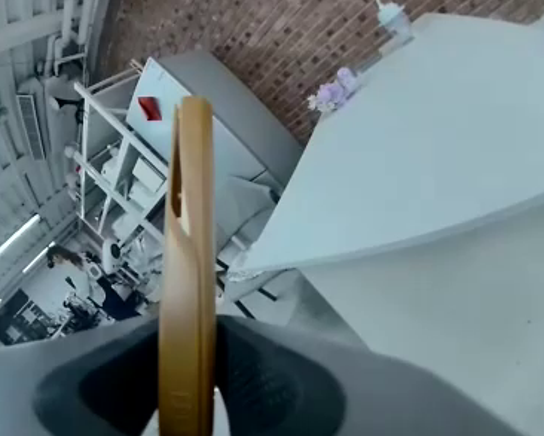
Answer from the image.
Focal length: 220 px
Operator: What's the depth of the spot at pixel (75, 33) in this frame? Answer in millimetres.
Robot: Estimated at 1083mm.
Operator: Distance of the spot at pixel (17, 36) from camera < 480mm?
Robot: nope
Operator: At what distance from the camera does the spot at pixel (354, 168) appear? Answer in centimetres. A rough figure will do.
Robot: 45cm from the camera.
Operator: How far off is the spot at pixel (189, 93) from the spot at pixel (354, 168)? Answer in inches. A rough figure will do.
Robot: Looks like 37in.
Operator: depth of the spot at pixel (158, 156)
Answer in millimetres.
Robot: Maybe 1368mm.
